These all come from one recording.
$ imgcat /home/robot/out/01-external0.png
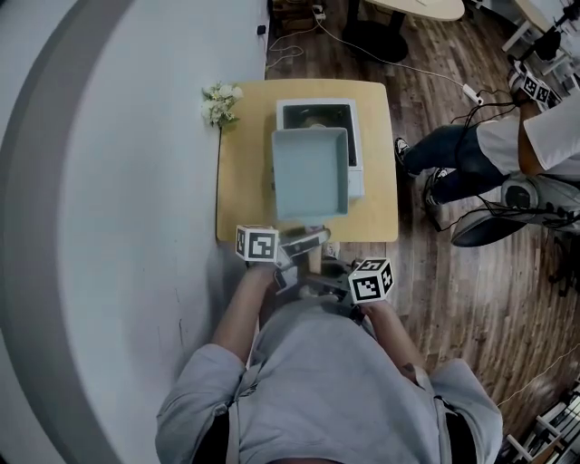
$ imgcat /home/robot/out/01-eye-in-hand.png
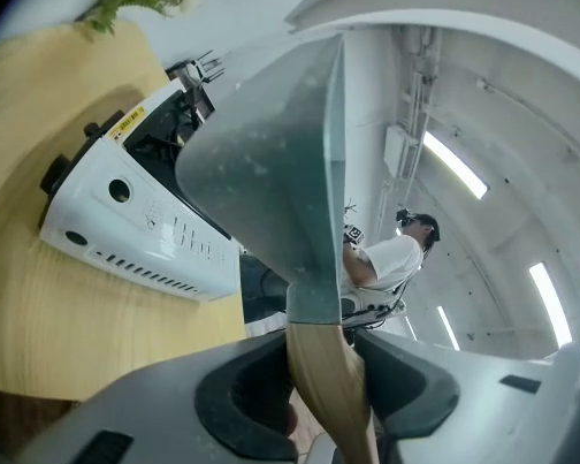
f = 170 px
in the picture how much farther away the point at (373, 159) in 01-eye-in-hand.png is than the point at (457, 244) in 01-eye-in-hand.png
Approx. 3.0 ft
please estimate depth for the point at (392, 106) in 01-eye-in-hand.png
Approx. 8.0 ft
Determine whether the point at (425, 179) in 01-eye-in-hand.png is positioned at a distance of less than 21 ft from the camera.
Yes
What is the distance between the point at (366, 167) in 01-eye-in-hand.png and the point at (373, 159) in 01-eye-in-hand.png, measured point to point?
Approx. 0.8 ft
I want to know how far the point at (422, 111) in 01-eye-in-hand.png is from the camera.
Approx. 6.3 ft
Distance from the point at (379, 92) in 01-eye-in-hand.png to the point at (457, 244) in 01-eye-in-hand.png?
Approx. 10.5 ft
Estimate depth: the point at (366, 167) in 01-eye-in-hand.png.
Approx. 11.6 ft
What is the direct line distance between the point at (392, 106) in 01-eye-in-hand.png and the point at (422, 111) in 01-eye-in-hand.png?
Approx. 2.2 ft
